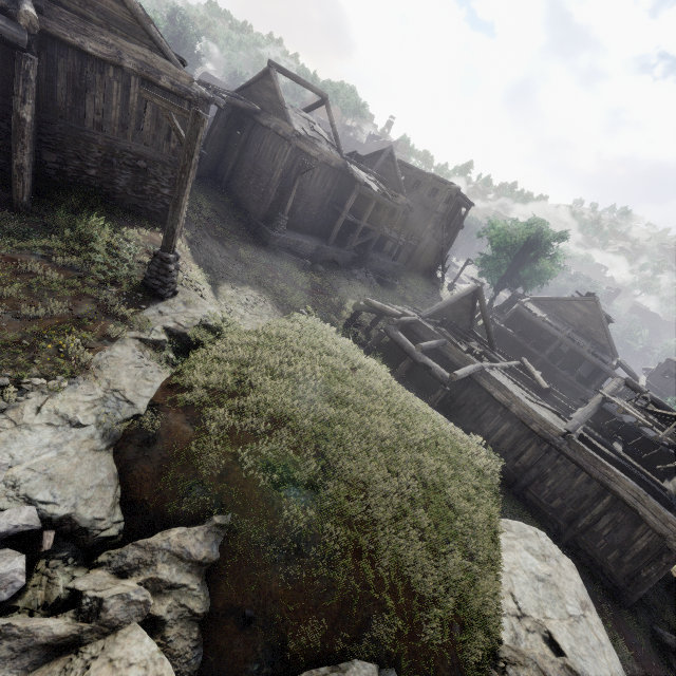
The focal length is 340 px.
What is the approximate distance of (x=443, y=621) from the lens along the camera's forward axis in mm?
5965

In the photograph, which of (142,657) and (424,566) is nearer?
(142,657)

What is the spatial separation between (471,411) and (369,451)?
11.6 meters

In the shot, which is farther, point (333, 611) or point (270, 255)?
point (270, 255)

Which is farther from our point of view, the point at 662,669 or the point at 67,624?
the point at 662,669

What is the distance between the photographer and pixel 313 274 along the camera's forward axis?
23359 mm

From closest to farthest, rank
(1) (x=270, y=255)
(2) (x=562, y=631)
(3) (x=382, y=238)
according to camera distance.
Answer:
(2) (x=562, y=631)
(1) (x=270, y=255)
(3) (x=382, y=238)

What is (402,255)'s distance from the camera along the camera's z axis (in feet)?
130

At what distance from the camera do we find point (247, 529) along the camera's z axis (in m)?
5.70

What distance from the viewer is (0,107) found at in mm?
10039

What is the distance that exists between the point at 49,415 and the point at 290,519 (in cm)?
431

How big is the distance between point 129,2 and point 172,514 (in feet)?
47.3

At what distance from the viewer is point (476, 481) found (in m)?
8.74

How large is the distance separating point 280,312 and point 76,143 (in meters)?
10.1

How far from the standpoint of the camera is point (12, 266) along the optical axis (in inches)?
305

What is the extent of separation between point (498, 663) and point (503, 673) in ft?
0.87

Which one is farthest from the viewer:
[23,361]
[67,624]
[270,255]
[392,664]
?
[270,255]

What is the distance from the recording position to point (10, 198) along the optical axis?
1034cm

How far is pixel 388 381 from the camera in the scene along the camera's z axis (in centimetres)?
1016

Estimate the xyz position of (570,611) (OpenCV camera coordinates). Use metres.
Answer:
(6.69, 7.84, 9.70)

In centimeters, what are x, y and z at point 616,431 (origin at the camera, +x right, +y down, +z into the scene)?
(1649, 554, 2003)

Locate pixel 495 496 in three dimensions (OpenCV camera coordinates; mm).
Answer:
(4161, 4189, 8906)

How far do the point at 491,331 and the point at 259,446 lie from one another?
20.3 metres
